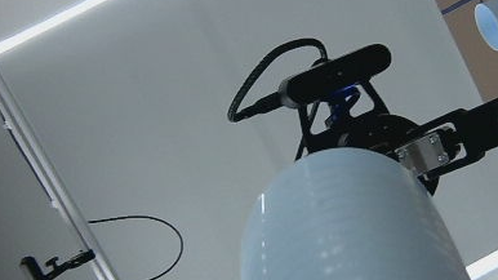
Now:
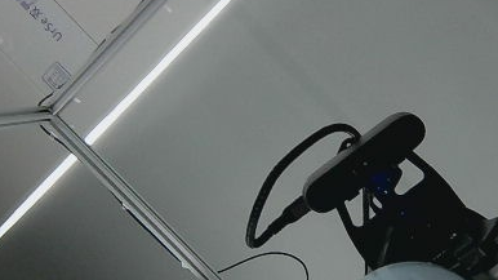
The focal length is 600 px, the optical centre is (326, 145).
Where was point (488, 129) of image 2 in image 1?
hidden
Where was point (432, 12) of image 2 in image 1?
[370, 39]
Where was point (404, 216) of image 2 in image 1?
moved
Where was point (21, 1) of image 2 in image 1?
out of view
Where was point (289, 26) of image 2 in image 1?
[229, 8]
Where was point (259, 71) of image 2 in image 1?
[186, 42]
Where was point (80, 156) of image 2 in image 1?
out of view
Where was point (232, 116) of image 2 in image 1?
[145, 78]
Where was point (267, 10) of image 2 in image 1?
out of view
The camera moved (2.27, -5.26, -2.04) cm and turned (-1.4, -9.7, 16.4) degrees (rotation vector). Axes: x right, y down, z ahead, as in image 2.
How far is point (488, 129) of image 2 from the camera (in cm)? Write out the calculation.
Match in image 1: hidden, so can't triangulate
Depth by eye ≈ 252.6 cm
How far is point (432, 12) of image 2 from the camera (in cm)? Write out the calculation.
Match in image 1: (370, 39)
Lens distortion: small
With the camera's turn undone = (370, 39) rotated by (1.4, 9.7, -16.4) degrees = (438, -2)
Shift in y = -2 − 12 = -14 px
Pixels from centre = -2 − 145 = -147 px
Depth = (focal length × move down − pixels from centre × move ahead) / shift = (600 × (-5.26) − (-147) × (-2.04)) / (-14) = (-3156 − 299.88) / (-14) = -3455.88 / (-14) = 246.8 cm
